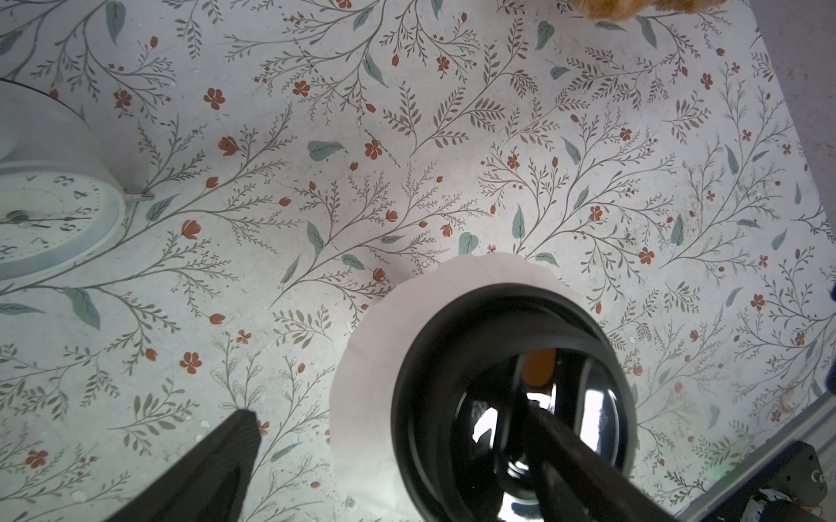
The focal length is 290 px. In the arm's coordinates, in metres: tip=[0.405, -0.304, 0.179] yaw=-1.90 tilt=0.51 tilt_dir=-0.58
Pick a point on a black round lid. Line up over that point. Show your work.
Black round lid: at (515, 356)
Going straight down, the gripper lands at: (372, 322)
Gap right in the picture ≈ 0.033 m
Gap up in the picture ≈ 0.023 m (measured in the arm's xy plane; from this camera angle, the point appears below the landing spot)
Picture right, in the arm's axes = (cos(yaw), sin(yaw)) = (cos(-1.90), sin(-1.90)) = (-0.323, -0.946)
Picture up, in the arm's axes = (-sin(yaw), cos(yaw)) = (0.946, -0.323)
Move = gap right × picture right + gap up × picture up = 0.033 × (-0.323, -0.946) + 0.023 × (0.946, -0.323) = (0.011, -0.039) m
Goal = tip + move = (0.405, -0.304) + (0.011, -0.039) = (0.416, -0.343) m
Length of the move = √(0.011² + (-0.039)²) = 0.041 m
Already lined up (within 0.02 m)? 0.041 ≥ 0.02, so no
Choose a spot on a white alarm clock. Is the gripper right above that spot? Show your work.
White alarm clock: at (62, 200)
Going straight down, the gripper lands at: (372, 322)
Gap right in the picture ≈ -0.196 m
Gap up in the picture ≈ 0.088 m
Picture right, in the arm's axes = (cos(yaw), sin(yaw)) = (cos(-1.90), sin(-1.90)) = (-0.323, -0.946)
Picture up, in the arm's axes = (-sin(yaw), cos(yaw)) = (0.946, -0.323)
Move = gap right × picture right + gap up × picture up = -0.196 × (-0.323, -0.946) + 0.088 × (0.946, -0.323) = (0.147, 0.157) m
Goal = tip + move = (0.405, -0.304) + (0.147, 0.157) = (0.552, -0.147) m
Length of the move = √(0.147² + 0.157²) = 0.215 m
Lined up (within 0.02 m)? 0.215 ≥ 0.02, so no
